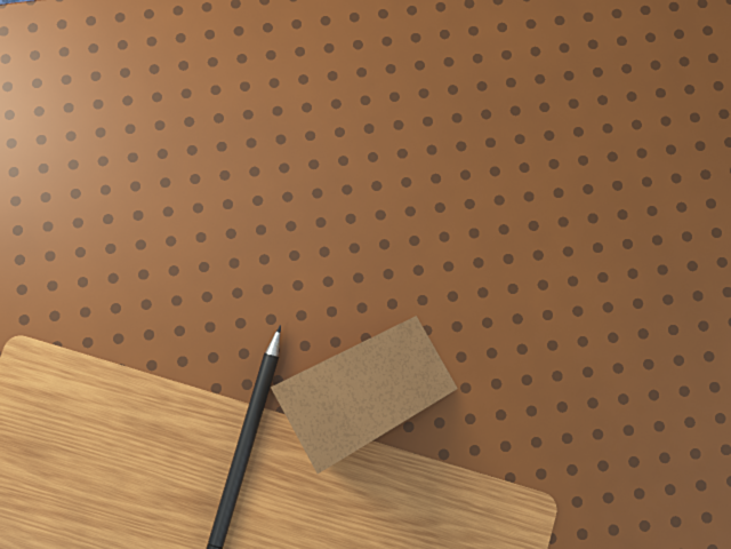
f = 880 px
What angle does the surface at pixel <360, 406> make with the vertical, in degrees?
51 deg
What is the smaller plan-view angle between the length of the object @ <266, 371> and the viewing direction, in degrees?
15 deg
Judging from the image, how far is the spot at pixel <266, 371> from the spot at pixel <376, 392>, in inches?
3 inches
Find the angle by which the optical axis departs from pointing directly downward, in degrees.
8 deg
